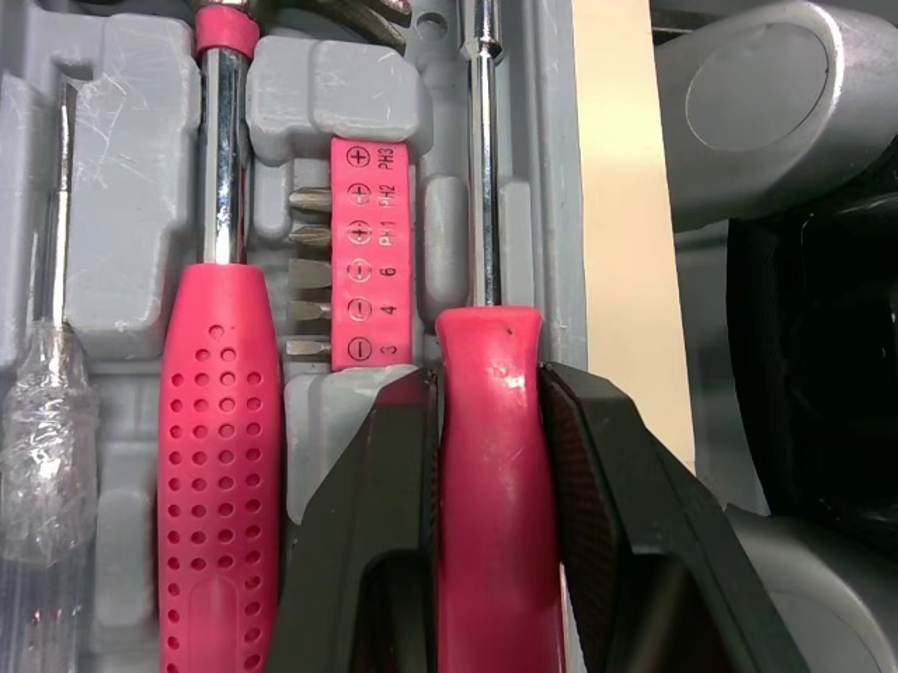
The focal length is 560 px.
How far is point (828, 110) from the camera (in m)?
0.215
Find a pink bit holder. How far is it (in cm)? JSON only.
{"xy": [358, 246], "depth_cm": 11.4}
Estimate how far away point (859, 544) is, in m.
0.229
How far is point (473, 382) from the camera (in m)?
0.090
